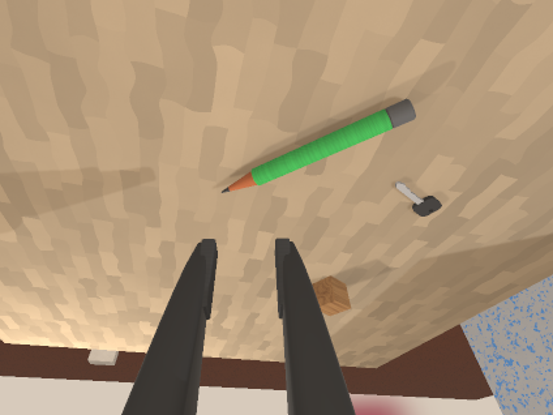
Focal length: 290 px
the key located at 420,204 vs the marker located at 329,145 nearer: The marker.
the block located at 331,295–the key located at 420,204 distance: 137 millimeters.
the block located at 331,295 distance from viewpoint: 321 millimeters.
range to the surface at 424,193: 240 millimeters.
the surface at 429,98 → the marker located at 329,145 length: 65 millimeters.
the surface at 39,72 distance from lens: 153 millimeters.
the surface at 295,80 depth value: 165 millimeters.
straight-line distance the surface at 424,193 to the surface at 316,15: 164 millimeters.
